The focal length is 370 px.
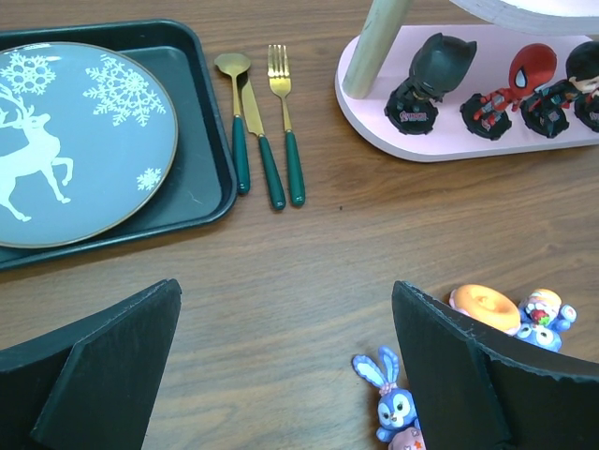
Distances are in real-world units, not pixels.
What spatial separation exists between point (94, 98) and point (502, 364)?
0.406 meters

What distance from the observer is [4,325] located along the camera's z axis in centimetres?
28.5

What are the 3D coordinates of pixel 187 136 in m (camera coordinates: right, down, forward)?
(-0.119, -0.093, 0.368)

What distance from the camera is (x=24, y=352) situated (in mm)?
76

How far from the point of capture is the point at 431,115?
0.387m

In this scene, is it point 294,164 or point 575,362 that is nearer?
point 575,362

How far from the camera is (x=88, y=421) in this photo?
8.4 centimetres

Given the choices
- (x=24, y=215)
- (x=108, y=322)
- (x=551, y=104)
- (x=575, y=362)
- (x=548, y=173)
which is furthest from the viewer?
(x=548, y=173)

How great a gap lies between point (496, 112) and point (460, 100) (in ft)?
0.136

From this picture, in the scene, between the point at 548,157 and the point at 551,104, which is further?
the point at 548,157

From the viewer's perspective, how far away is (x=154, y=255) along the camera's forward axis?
0.323 m

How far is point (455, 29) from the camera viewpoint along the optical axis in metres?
0.449

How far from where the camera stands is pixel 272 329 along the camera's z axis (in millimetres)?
317

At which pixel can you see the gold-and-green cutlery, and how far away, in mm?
[271, 171], 359 mm

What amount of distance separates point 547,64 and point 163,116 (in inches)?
13.95

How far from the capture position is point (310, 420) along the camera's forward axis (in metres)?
0.297

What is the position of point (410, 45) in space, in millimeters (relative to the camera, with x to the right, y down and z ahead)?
(123, -214, 425)

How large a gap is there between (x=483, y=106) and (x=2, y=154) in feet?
1.537

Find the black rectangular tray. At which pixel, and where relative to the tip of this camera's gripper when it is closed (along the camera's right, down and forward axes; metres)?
(201, 178), offset (-0.093, -0.072, 0.206)
